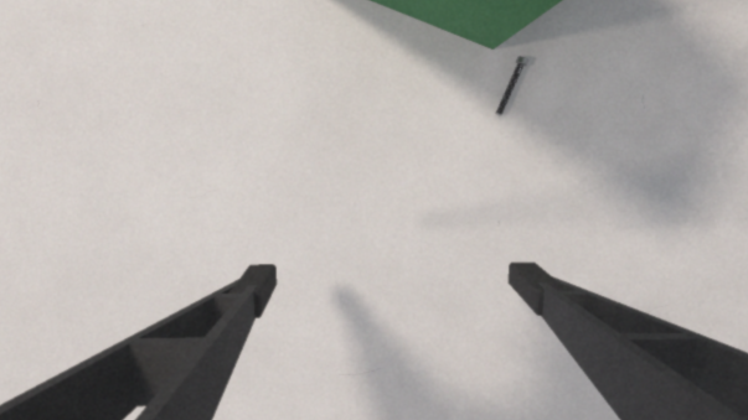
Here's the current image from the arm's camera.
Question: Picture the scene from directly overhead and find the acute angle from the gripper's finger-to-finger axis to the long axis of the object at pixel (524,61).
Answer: 68°

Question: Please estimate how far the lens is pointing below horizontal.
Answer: 81°

